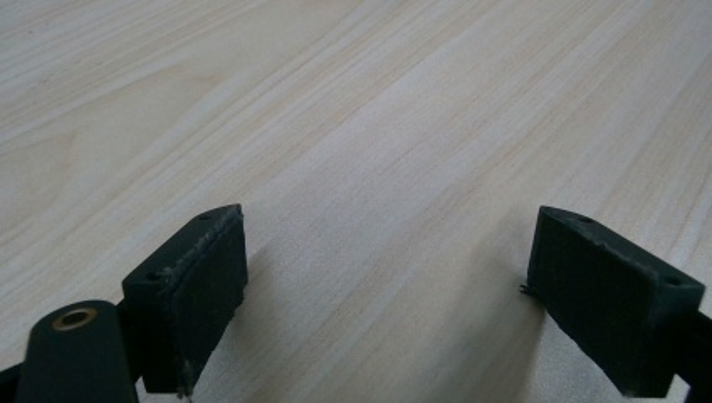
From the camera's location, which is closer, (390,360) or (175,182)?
(390,360)

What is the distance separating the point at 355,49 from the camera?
6.06 inches

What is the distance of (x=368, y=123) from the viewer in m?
0.136

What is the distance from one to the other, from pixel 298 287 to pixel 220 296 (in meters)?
0.033

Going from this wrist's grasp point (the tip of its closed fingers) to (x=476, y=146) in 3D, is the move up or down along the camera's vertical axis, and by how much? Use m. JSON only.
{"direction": "up", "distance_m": 0.027}

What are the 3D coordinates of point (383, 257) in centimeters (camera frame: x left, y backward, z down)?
(-0.8, -11.2, 1.7)

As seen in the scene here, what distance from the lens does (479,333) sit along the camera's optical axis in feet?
0.336

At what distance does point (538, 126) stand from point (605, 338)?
87 millimetres

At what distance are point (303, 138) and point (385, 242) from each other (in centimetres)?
4.9

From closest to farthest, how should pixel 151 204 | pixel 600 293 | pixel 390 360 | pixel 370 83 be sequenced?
1. pixel 600 293
2. pixel 390 360
3. pixel 151 204
4. pixel 370 83

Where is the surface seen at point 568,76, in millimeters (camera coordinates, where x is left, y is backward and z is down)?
(-86, -147, -51)

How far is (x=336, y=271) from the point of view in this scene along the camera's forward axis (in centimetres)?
11.0

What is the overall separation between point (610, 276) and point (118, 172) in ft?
0.477

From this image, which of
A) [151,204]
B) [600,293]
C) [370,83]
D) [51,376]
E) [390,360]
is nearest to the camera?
[51,376]

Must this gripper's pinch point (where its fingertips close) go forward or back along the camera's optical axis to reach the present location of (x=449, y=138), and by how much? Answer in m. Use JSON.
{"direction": "forward", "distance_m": 0.019}

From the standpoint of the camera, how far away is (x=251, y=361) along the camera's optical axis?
0.325 ft

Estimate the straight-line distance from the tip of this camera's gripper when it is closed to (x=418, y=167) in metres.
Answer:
0.027

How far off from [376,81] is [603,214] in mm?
94

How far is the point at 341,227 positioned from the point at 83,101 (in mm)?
115

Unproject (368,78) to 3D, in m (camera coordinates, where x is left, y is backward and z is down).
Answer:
(-0.005, -0.146, -0.050)

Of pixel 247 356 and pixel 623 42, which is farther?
pixel 623 42

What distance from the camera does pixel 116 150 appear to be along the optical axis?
13.1 cm

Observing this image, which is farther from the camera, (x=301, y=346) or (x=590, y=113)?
(x=590, y=113)

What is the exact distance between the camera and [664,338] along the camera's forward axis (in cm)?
6.2

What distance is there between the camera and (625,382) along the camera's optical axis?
2.62 inches

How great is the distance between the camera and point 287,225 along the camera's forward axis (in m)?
0.117

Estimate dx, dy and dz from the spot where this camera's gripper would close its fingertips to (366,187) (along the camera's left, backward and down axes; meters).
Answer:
(0.006, -0.010, -0.012)
